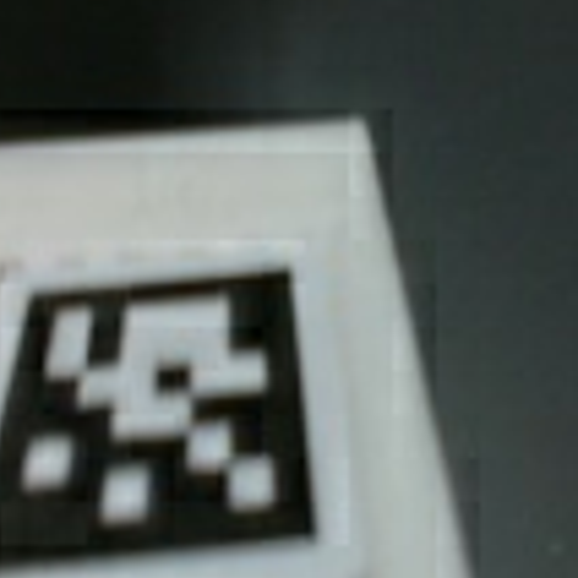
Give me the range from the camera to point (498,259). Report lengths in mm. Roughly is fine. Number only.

135

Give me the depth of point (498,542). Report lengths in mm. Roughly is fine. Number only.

147

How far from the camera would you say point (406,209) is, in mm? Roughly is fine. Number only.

130

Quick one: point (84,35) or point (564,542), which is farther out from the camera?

point (564,542)

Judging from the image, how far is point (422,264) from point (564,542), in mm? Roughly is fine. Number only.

42

